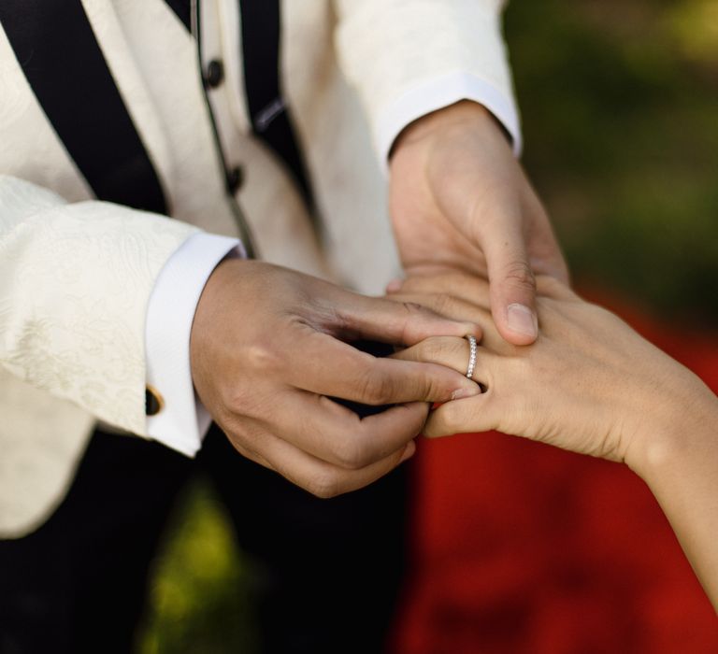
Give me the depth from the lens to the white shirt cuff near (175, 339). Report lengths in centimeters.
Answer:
44.7 centimetres.
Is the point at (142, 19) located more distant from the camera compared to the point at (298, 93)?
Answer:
No.
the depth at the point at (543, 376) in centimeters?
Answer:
48.1 centimetres.
